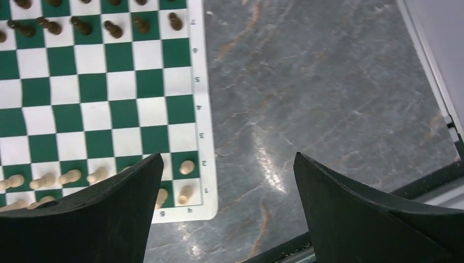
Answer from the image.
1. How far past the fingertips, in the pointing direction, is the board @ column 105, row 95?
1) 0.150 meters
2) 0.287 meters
1
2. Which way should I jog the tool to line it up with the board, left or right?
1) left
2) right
1
